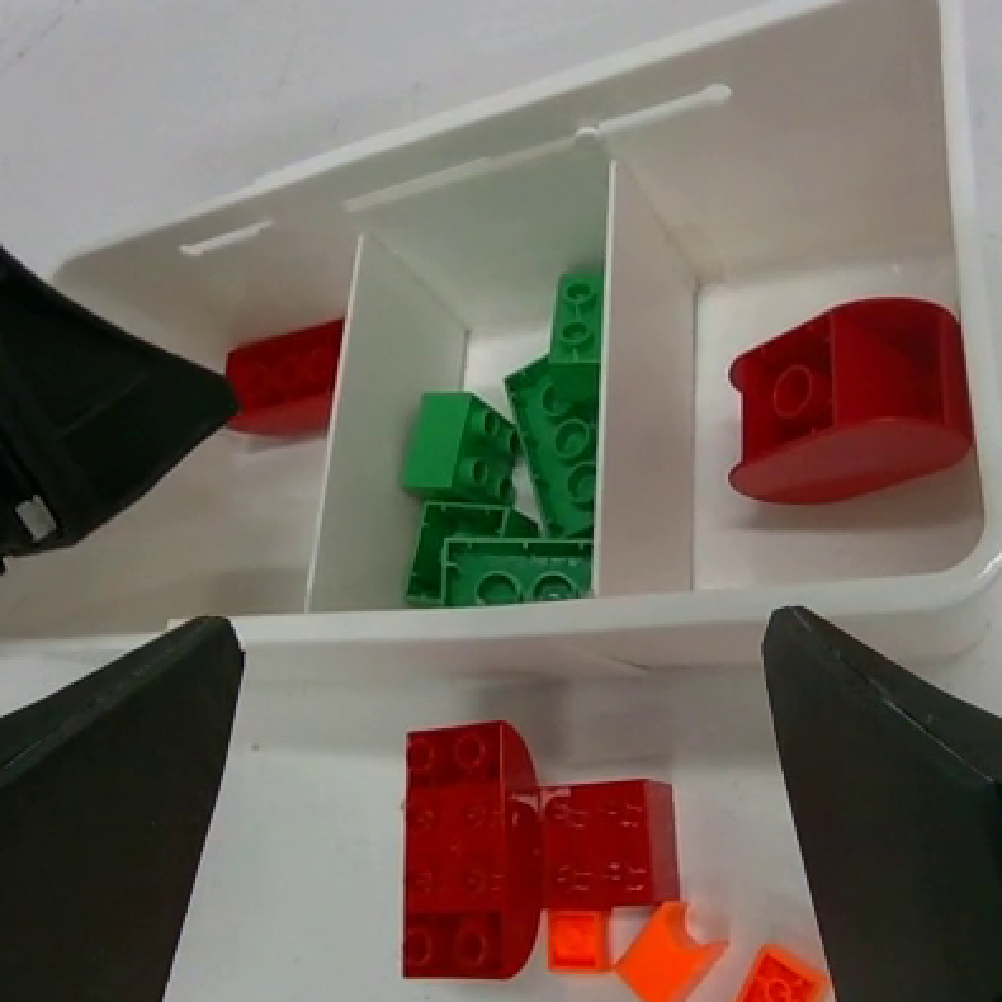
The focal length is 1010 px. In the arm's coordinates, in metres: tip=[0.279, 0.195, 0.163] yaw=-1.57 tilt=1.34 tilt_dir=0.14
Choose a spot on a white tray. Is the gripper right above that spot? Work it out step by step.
White tray: pixel (759, 168)
Spot straight below the gripper: (788, 775)
Error right in the picture ≈ 0.028 m (as if seen from straight overhead; perspective puts the point's pixel left of the landing spot)
Error up in the picture ≈ 0.144 m
Picture right, in the arm's axes = (cos(yaw), sin(yaw)) = (cos(-1.57), sin(-1.57)) = (0.001, -1.000)
Picture up, in the arm's axes = (-sin(yaw), cos(yaw)) = (1.000, 0.001)
Move = error right * picture right + error up * picture up = 0.028 * (0.001, -1.000) + 0.144 * (1.000, 0.001) = (0.144, -0.028) m
Target = tip + move = (0.279, 0.195) + (0.144, -0.028) = (0.423, 0.167) m
Distance to move = sqrt(0.144^2 + (-0.028)^2) = 0.147 m
Lined up (within 0.02 m)? 0.147 >= 0.02, so no
